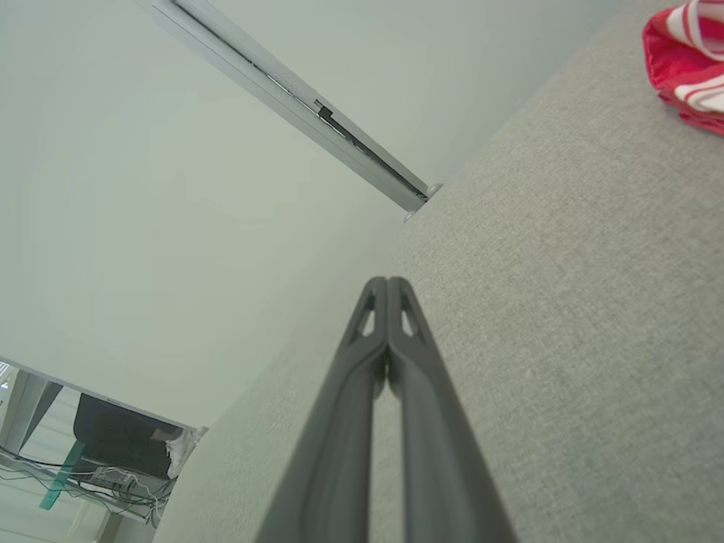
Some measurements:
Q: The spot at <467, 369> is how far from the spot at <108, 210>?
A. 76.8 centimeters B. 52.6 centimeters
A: A
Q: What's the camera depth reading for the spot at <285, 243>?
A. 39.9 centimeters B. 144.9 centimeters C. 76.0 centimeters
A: C
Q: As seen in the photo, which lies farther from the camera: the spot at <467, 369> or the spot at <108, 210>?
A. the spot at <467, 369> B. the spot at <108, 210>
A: B
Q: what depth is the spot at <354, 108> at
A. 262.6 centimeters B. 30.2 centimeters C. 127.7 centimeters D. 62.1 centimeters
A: D
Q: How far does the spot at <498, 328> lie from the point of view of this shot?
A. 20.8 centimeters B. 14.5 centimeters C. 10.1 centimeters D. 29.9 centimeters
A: A
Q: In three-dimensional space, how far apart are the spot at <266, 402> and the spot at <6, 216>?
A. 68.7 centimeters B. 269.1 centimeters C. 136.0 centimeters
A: A
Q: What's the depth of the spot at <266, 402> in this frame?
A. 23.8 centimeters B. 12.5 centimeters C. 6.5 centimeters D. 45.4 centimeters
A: D
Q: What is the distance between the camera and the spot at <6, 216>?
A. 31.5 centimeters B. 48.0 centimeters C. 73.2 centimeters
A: C
